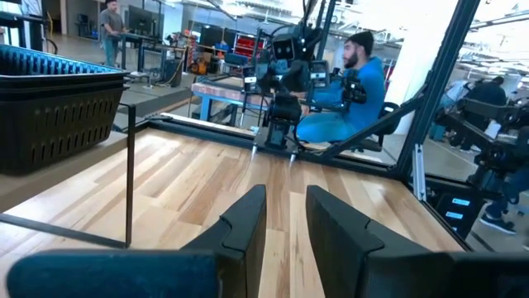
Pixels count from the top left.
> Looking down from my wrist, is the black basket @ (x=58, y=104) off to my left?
yes
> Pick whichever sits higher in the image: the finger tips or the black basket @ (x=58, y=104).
the black basket @ (x=58, y=104)
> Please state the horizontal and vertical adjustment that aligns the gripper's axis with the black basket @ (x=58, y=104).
14.7 cm to the left / 2.5 cm up
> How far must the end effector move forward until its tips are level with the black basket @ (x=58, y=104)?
7.6 cm
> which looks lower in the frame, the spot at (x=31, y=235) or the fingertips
the spot at (x=31, y=235)
